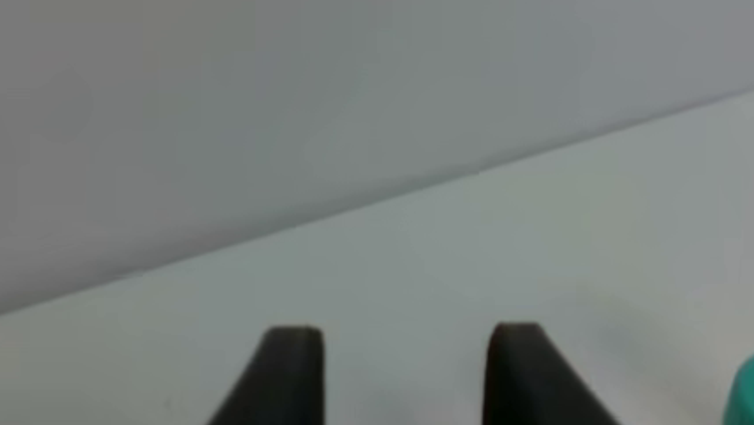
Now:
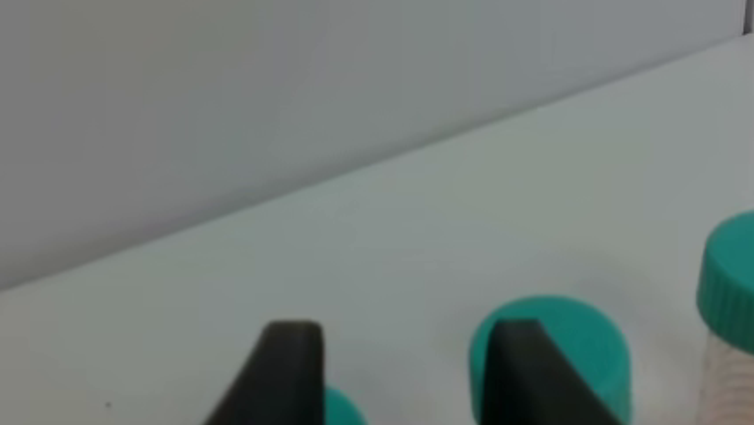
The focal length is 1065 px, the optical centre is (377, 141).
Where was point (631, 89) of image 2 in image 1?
[666, 131]
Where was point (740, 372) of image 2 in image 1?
out of view
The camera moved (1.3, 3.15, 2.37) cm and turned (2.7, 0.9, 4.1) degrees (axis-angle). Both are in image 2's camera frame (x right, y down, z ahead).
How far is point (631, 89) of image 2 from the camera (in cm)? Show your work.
Match in image 1: (666, 131)
Lens distortion: small
Corrected for the turn = (666, 131) rotated by (-2.7, -0.9, -4.1) degrees = (649, 161)
Disparity in y = 161 - 89 = 72 px
Pixels from centre = 161 - 141 = 20 px
Depth = (focal length × move down - pixels from centre × move ahead) / disparity = (1065 × 3.15 - 20 × 2.37) / 72 = (3354.75 - 47.4) / 72 = 3307.35 / 72 = 45.9 cm
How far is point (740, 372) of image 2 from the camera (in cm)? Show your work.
Match in image 1: out of view, so can't triangulate
Estimated depth ≈ 17.7 cm
